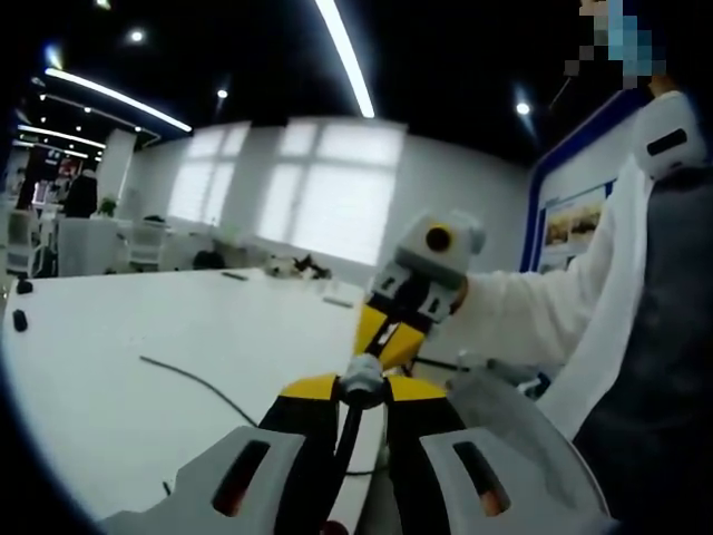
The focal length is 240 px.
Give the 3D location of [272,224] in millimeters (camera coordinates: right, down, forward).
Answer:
(-1065, -549, 2713)

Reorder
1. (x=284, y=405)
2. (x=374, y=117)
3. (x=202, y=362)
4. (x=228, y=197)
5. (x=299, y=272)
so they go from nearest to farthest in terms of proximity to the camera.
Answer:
1. (x=284, y=405)
2. (x=202, y=362)
3. (x=299, y=272)
4. (x=374, y=117)
5. (x=228, y=197)

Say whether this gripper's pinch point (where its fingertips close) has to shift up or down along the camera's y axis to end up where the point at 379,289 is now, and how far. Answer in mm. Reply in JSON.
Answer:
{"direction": "up", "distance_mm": 40}

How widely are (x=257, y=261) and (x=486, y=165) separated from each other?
2.791 m

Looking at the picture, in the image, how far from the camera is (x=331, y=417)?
69 millimetres

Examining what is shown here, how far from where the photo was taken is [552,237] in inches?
63.99

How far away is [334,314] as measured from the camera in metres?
1.132

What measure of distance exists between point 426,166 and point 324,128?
133.8 cm

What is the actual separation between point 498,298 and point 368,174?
249.0cm

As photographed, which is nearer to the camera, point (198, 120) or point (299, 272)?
point (299, 272)

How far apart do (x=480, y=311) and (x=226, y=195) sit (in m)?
3.418

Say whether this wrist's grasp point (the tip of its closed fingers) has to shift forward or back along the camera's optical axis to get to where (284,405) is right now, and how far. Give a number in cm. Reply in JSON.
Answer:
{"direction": "back", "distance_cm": 4.4}

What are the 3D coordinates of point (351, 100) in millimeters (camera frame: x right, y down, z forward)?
(-102, -2098, 2398)

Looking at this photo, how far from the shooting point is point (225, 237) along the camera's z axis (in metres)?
2.747

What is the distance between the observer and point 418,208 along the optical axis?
242.8 cm

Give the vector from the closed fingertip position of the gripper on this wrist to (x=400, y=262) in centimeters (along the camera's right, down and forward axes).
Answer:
(4.0, -6.6, 13.6)

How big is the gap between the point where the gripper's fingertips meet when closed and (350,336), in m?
0.814

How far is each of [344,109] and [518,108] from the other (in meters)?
2.038

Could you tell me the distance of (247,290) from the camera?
44.22 inches

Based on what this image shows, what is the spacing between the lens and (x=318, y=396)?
0.272 feet

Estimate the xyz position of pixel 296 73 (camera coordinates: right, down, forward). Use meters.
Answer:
(-0.728, -2.280, 1.962)

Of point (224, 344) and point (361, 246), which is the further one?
point (361, 246)

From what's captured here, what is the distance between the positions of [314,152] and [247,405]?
281.6cm

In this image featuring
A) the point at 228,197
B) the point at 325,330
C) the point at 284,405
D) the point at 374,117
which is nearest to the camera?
the point at 284,405

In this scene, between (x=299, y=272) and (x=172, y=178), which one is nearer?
(x=299, y=272)

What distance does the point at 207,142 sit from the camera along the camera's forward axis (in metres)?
2.871

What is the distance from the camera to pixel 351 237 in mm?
2569
